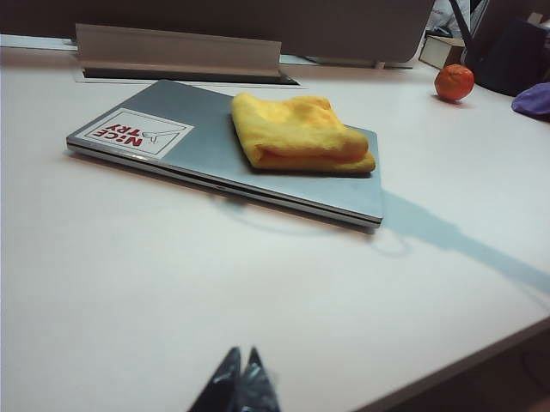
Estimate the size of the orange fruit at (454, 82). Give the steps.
Real size: about 7.3 cm
Edge pixels: (454, 64), (454, 99)
Size in the image = 99 - 64 = 35 px
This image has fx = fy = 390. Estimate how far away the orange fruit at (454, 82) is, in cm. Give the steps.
Distance = focal length * real size / size in the image = 390 * 7.3 / 35 = 81.3 cm
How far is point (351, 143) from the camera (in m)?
0.434
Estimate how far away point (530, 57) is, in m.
0.973
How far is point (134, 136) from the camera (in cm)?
41.8
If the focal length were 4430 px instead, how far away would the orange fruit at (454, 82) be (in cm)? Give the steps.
Distance = focal length * real size / size in the image = 4430 * 7.3 / 35 = 924.0 cm
